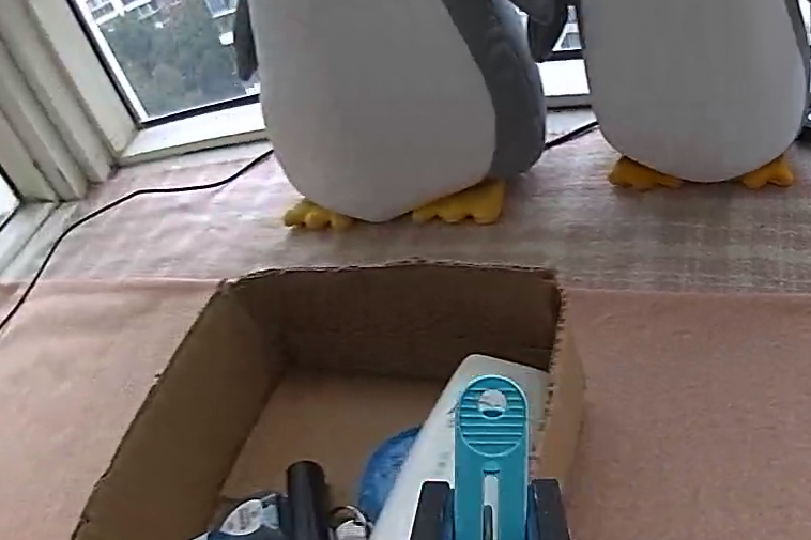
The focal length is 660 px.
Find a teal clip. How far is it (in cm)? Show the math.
Location: (493, 434)
Endpoints: (454, 530), (524, 531)
Size in pixels = √((524 − 454)² + (531 − 530)²) = 70 px
True size ≈ 1.2 cm
Depth = focal length × true size ÷ size in pixels = 660 × 1.2 ÷ 70 = 11.3 cm
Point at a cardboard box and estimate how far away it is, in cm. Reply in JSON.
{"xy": [291, 366], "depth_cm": 32.8}
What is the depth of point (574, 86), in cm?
43.6
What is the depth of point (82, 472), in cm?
32.6
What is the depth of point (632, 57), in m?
0.309
